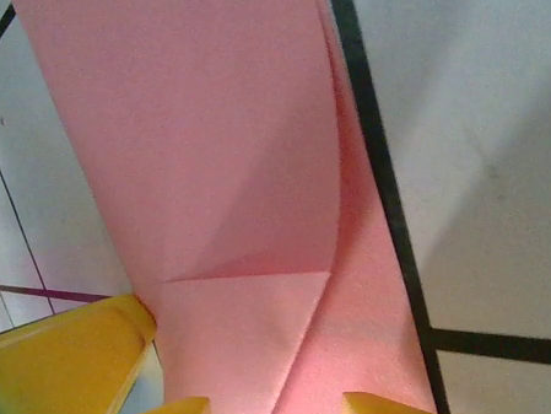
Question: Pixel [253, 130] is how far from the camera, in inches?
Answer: 3.7

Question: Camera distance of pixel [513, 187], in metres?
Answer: 0.062

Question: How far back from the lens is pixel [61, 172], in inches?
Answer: 6.5

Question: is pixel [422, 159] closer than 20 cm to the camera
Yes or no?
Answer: yes

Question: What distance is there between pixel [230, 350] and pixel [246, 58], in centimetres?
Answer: 7.1

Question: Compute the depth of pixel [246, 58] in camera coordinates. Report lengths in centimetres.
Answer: 8.9

